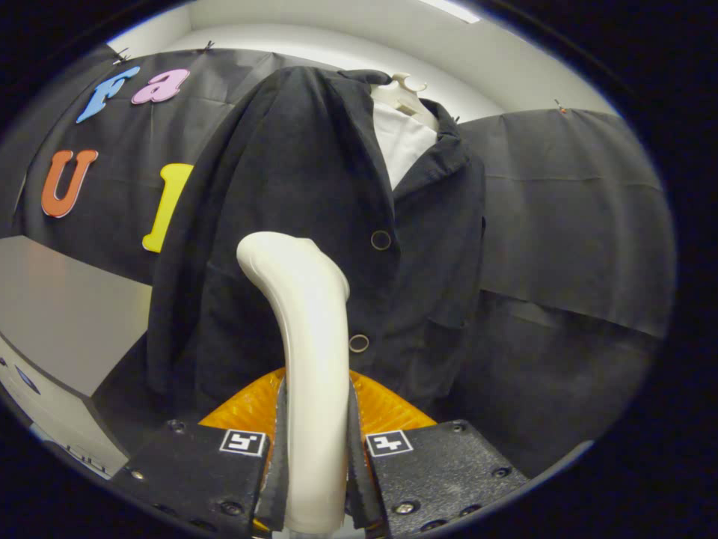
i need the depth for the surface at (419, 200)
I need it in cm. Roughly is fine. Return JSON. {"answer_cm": 26}
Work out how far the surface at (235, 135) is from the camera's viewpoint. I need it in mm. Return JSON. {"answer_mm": 188}
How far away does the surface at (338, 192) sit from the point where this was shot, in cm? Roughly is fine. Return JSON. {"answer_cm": 21}
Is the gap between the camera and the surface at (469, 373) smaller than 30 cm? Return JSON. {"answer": false}
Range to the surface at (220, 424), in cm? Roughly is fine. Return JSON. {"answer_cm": 6}
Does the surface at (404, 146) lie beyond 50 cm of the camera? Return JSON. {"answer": false}
